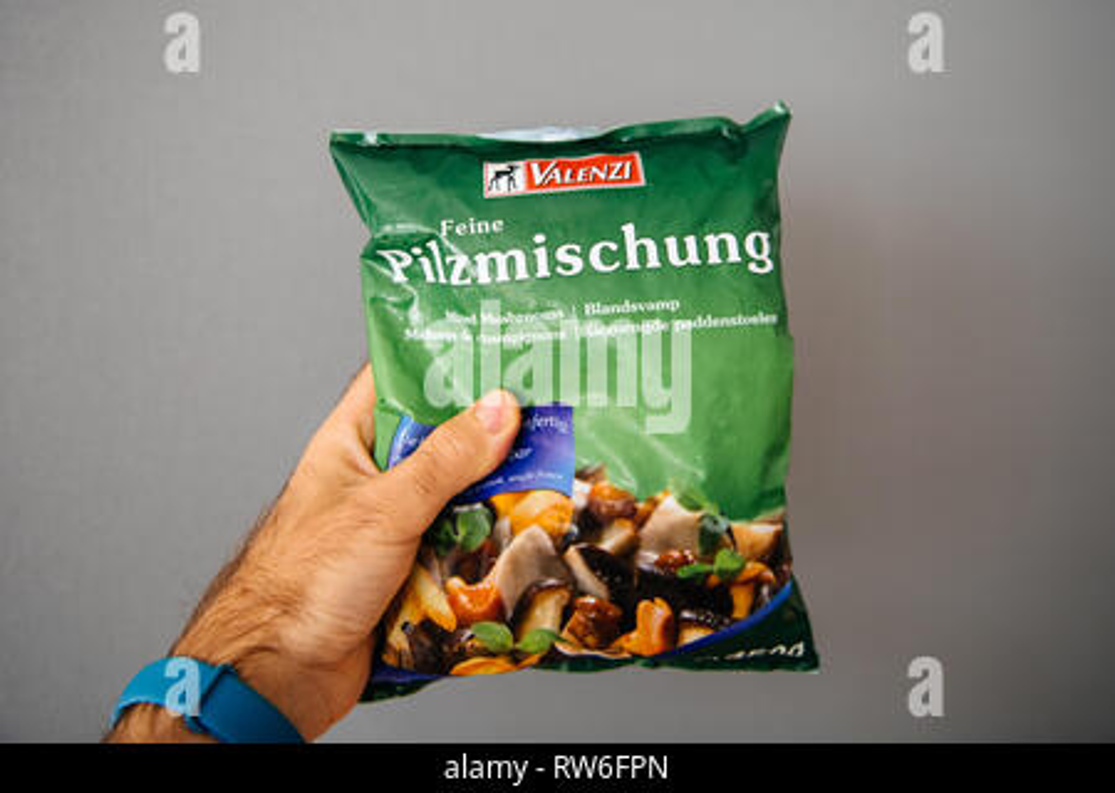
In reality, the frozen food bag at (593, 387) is 16.2 cm wide.
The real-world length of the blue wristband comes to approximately 6.9 cm.
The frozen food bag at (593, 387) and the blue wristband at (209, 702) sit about 19.1 cm from each other.
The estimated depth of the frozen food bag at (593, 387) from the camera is 37.2 cm.
